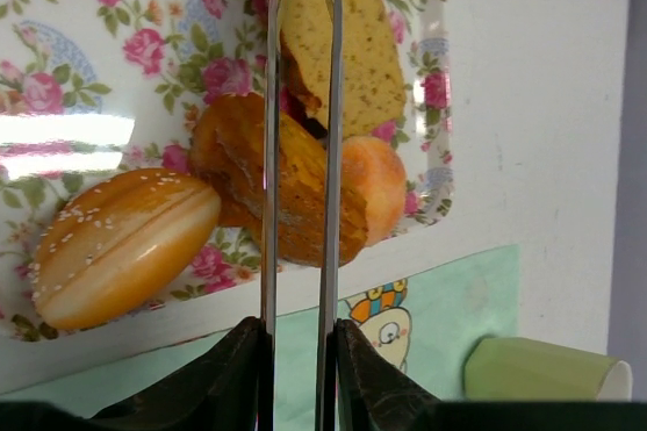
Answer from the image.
<question>Which edge of the image, left or right, is the pale green cup closer to than the gripper is?
1) right 2) left</question>
<answer>1)</answer>
<question>Annotating this image, I draw a line starting at the pale green cup and ending at the gripper. Does it head right or left?
1) left 2) right</question>
<answer>1)</answer>
